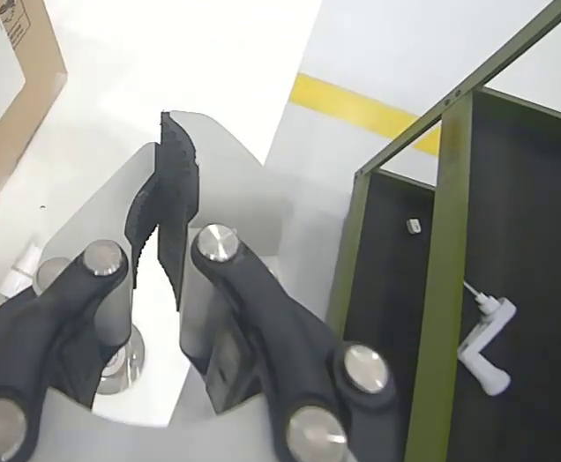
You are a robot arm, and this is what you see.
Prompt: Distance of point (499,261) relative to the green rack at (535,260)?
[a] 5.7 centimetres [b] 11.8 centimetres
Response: [a]

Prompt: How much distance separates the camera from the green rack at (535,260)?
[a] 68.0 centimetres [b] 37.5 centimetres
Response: [a]

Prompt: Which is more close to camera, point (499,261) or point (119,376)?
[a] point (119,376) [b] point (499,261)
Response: [a]

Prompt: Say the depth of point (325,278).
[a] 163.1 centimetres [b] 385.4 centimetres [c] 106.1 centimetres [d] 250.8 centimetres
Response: [c]

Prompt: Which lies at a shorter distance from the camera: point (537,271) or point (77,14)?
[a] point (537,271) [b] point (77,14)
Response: [b]

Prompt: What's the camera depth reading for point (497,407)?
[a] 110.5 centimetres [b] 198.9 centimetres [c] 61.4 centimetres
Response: [c]

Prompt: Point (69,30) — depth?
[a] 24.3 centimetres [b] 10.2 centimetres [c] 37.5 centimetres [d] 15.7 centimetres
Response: [c]

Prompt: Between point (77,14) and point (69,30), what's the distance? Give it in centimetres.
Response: 2.3 centimetres

